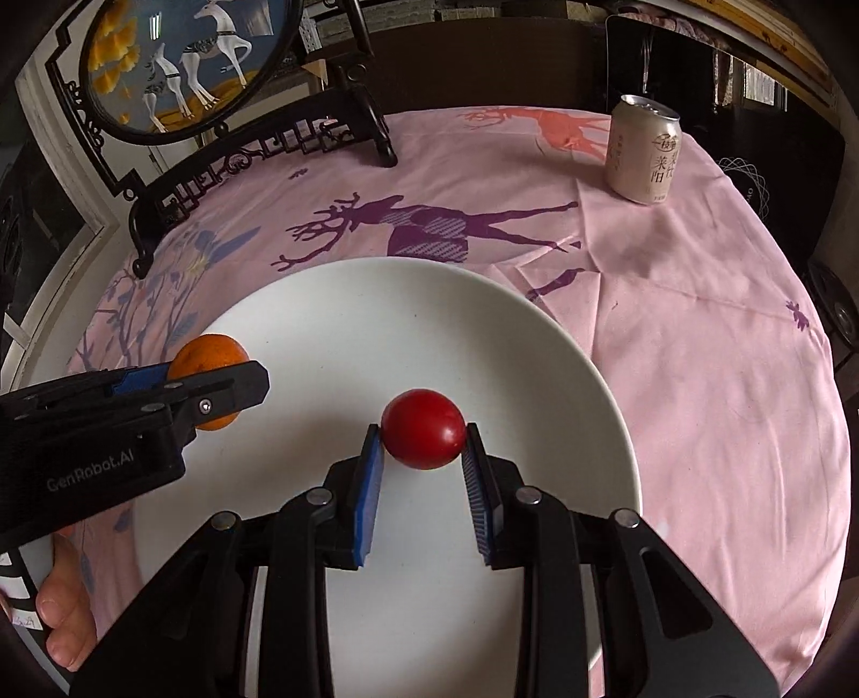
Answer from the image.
Seen from the reverse side of a transparent slide of this photo, which side of the mandarin @ (x=210, y=359) is the small red fruit @ (x=422, y=429) on: left or right?
a. left b. right
Answer: a
A person stands opposite the camera, facing it. Is 'reach left from the small red fruit @ (x=422, y=429)' the right advice for getting the mandarin @ (x=210, y=359)?
a. no b. yes
Answer: a
